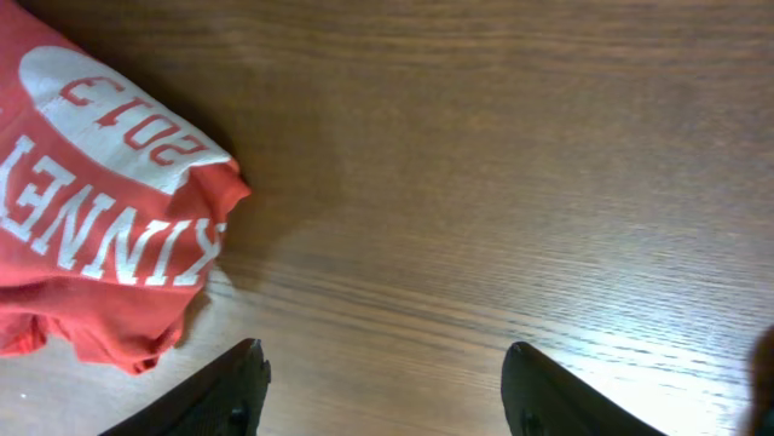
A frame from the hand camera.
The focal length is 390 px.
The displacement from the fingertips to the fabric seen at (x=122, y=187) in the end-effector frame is 0.13 m left, 0.00 m up and 0.12 m forward.
